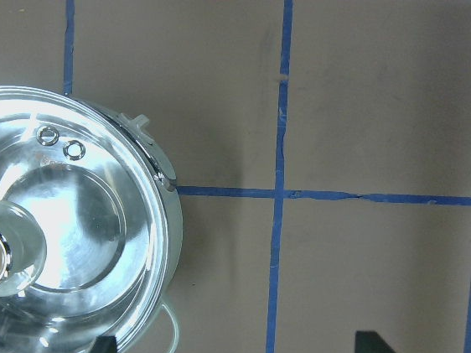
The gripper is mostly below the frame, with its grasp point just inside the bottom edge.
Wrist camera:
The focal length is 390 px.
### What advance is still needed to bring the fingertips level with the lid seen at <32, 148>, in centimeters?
22 cm

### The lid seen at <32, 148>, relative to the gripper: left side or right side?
left

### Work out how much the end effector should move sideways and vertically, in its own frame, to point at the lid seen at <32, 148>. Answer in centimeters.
left: 18 cm, up: 9 cm

